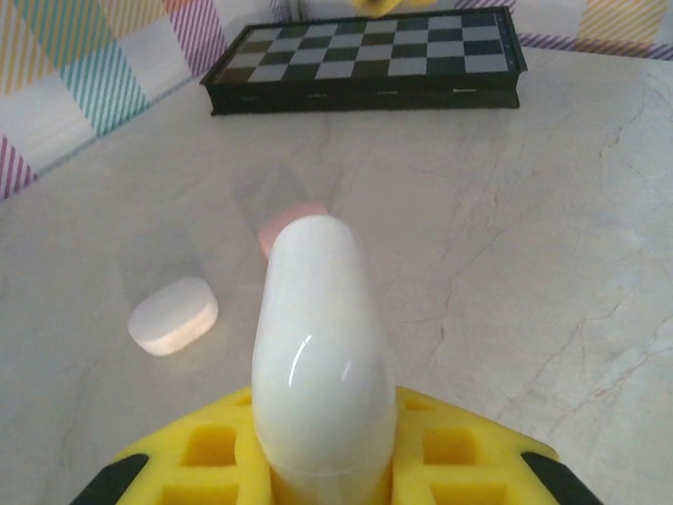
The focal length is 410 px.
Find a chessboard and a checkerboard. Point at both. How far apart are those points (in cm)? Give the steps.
Chessboard: pixel (459, 52), depth ≈ 45.1 cm
Checkerboard: pixel (428, 44), depth ≈ 47.4 cm
Difference across the image ≈ 3.4 cm
Depth difference = 47.4 − 45.1 = 2.3 cm
Straight-line distance = √(difference across the image² + depth difference²) = √(3.4² + 2.3²) = 4.1 cm
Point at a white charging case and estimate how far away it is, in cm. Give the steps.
Position in the image: (171, 318)
Edge pixels: (135, 342), (211, 292)
Span in the image = √((211 − 135)² + (342 − 292)²) = 91 px
Physical span ≈ 5.7 cm
Depth = focal length × physical span / span in the image = 410 × 5.7 / 91 = 25.7 cm
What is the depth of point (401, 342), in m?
0.267
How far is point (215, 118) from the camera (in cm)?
50.4
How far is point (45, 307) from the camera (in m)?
0.327
